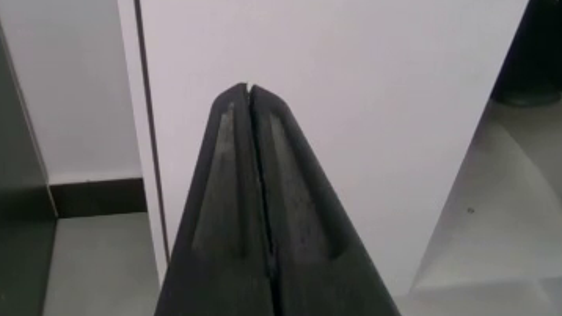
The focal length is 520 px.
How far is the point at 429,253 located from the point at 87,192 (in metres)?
0.430

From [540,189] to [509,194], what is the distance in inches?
1.44

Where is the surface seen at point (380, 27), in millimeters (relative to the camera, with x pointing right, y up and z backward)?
(56, 75, -302)

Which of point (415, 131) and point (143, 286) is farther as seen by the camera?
point (143, 286)

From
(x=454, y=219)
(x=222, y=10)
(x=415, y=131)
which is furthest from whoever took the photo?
(x=454, y=219)

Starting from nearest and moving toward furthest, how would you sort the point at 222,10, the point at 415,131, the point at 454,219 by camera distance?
1. the point at 222,10
2. the point at 415,131
3. the point at 454,219

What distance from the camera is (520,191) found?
2.021 ft

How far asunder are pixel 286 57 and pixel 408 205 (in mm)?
177

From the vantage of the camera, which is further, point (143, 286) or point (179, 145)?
point (143, 286)

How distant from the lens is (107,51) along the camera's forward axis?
0.540 m

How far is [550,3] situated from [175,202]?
0.389m

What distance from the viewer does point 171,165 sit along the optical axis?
0.360m

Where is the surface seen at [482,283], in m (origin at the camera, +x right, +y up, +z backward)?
(0.192, -0.121, -0.537)

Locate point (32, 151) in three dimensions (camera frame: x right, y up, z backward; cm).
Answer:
(-30.3, 0.7, -58.8)

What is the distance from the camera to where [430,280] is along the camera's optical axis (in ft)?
1.745

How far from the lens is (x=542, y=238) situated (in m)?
0.574

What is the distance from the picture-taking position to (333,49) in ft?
1.006

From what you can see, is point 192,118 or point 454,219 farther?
point 454,219

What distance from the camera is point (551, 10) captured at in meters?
0.495

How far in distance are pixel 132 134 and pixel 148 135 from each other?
29.8 centimetres

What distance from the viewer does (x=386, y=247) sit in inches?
18.01

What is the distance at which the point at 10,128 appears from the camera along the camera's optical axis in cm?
51.5

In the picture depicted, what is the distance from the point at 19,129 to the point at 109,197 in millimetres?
174
